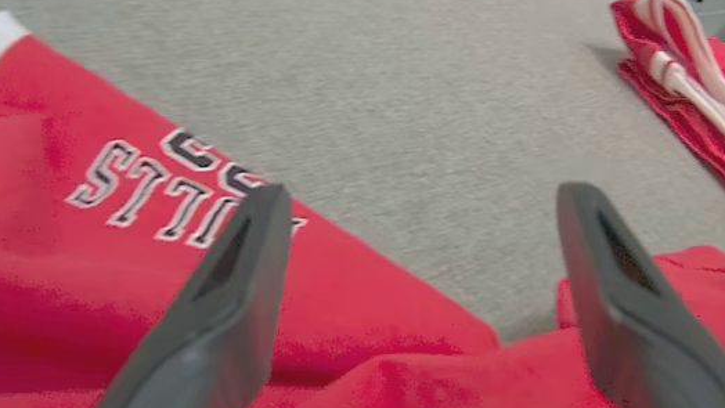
The distance between the lens and pixel [370, 134] is 26.1 cm.
The distance between the lens and pixel [118, 165] is 18.3 cm.
The distance between the lens and pixel [621, 94] is 36.2 cm.
The distance between the lens and pixel [555, 364] is 15.8 cm.
The distance between the lens and pixel [296, 148] is 24.2 cm.
The distance between the lens and pixel [306, 316] is 16.4 cm.
